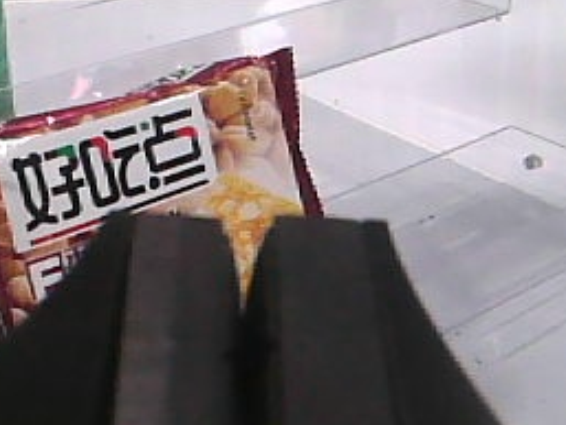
### Depth to the point at [7, 304], please. Give it in inches. Number only.
13.9

### 8.4 in — is the point at [161, 298] closer than that to the camera? (yes/no)
Yes

### How far is the point at [16, 186] from where the picture was taken in inches? Number only.
13.7

